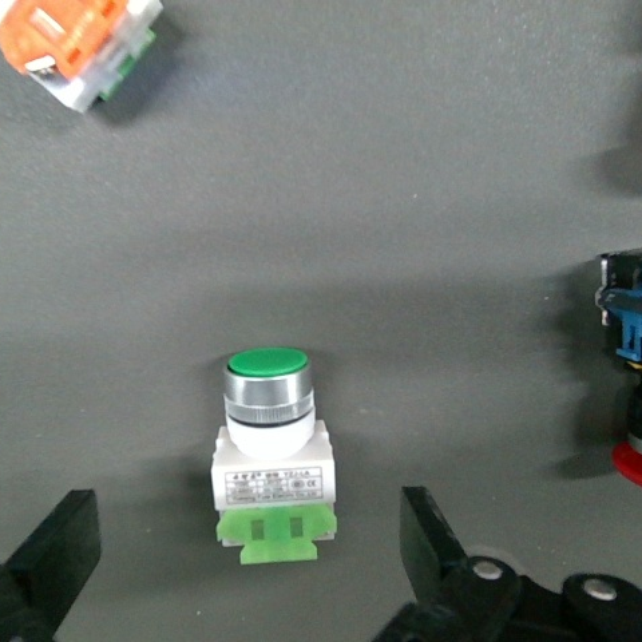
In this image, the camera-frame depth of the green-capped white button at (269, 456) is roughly 6 in.
